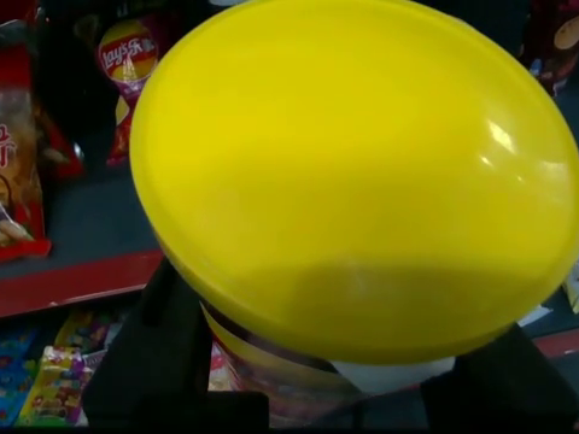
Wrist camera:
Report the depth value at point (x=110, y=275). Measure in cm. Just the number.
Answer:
39.7
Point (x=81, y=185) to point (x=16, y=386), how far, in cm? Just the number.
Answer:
52.8
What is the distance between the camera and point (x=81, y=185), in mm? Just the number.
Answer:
505
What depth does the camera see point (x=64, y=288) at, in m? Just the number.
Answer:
0.400
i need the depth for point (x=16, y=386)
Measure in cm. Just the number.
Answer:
75.2
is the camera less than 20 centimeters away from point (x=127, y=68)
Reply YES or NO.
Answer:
NO
